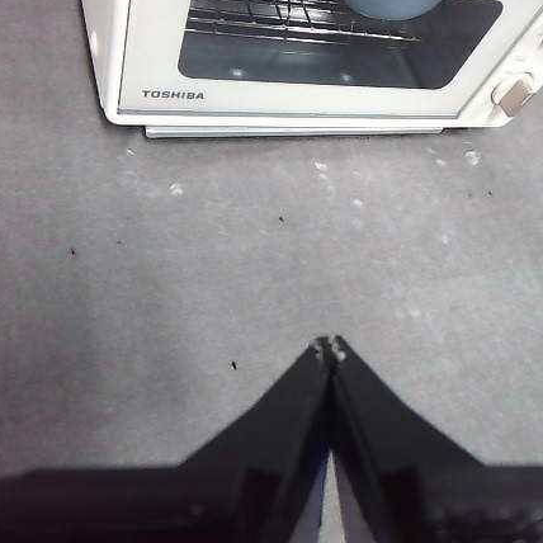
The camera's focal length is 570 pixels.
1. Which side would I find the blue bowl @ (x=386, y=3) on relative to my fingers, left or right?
right
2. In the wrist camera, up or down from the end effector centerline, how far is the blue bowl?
up: 8 centimeters
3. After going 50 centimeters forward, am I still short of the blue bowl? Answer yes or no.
no
